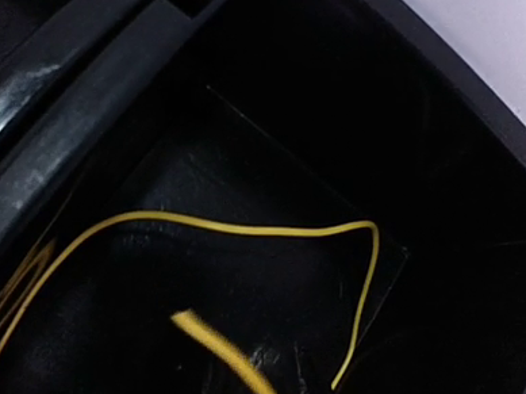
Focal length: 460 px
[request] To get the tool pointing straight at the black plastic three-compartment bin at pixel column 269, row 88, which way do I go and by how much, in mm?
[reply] Right: 5 mm; up: 43 mm
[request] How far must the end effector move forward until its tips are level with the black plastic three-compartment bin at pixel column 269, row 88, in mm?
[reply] Roughly 59 mm
